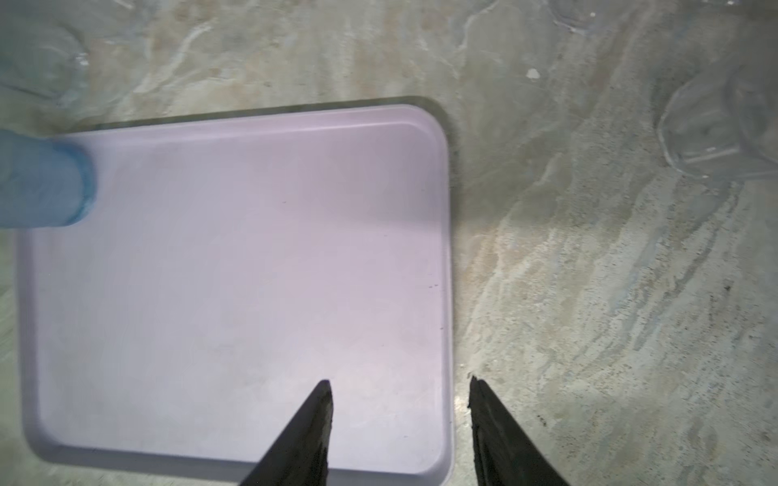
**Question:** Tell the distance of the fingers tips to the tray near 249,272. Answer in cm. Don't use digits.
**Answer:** eighteen centimetres

